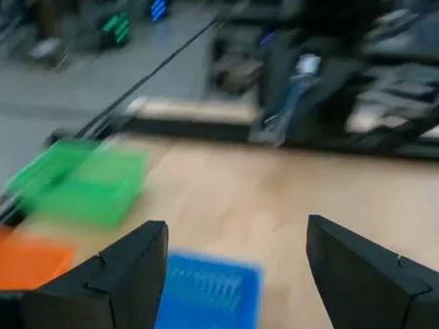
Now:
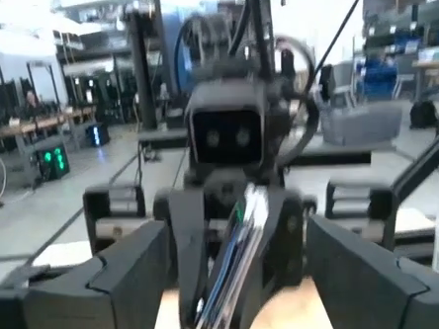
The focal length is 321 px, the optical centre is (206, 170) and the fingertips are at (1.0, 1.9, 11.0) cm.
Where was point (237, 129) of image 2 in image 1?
[340, 5]
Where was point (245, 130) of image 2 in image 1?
[346, 7]
